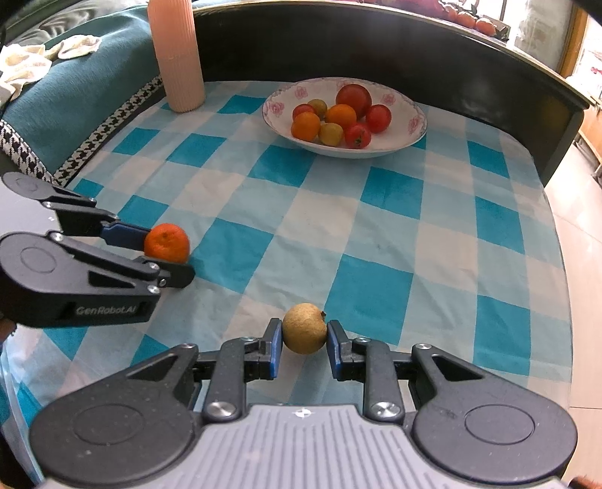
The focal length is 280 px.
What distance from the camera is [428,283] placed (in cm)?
19.2

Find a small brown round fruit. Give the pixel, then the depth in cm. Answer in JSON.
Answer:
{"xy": [305, 327], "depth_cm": 13.1}

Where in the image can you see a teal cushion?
[75, 97]

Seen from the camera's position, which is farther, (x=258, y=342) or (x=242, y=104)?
(x=242, y=104)

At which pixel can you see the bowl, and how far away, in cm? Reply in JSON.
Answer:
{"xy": [417, 124], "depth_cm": 26.2}

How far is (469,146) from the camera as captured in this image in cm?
28.4

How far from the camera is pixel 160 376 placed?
7.5 centimetres

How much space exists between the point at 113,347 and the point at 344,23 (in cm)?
42.7

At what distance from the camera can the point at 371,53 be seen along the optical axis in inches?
11.32

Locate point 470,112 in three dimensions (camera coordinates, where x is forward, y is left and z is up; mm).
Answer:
(300, -235, 210)

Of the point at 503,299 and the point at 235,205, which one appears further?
the point at 235,205

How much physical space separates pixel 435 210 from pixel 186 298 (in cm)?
22.1

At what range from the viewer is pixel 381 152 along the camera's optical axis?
22.6 cm

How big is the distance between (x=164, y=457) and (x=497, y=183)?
0.345 meters

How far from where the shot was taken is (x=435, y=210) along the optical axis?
230 mm

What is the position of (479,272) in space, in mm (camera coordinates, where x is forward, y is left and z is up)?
(194, -143, -8)

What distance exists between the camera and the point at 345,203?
236 mm

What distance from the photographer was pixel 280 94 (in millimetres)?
296

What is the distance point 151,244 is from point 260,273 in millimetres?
82

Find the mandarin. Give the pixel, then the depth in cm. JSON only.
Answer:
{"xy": [166, 242], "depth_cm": 17.8}

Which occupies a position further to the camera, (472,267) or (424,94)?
(424,94)
